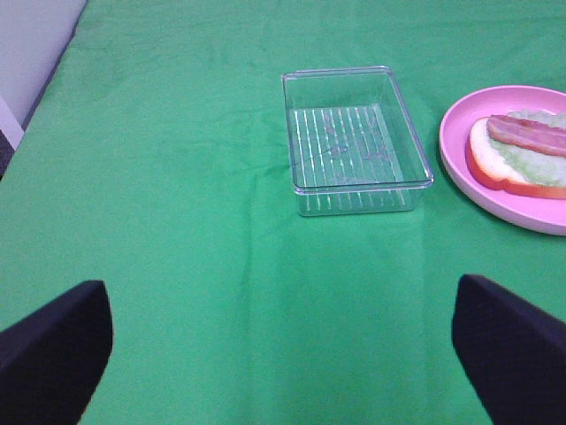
Q1. In this image, which is closer: the surface at (x=27, y=242) or the surface at (x=205, y=383)?
A1. surface at (x=205, y=383)

Q2. How far does the camera sit from the surface at (x=150, y=226) (millimetres)? Digits only.
A2. 446

Q3. Let me know the depth of the surface at (x=55, y=101). Use millimetres. Digits only.
A3. 583

Q4. What is the depth value of the surface at (x=501, y=315) (millimetres)? Digits only.
A4. 98

Q5. Taking the surface at (x=232, y=352) as the reference, how far behind it is the surface at (x=500, y=71) in depth (millimetres)? Digits only.
A5. 247

Q6. Please determine how far apart the surface at (x=150, y=226) and the surface at (x=232, y=352) are. Use millimetres. Digits only.
A6. 160

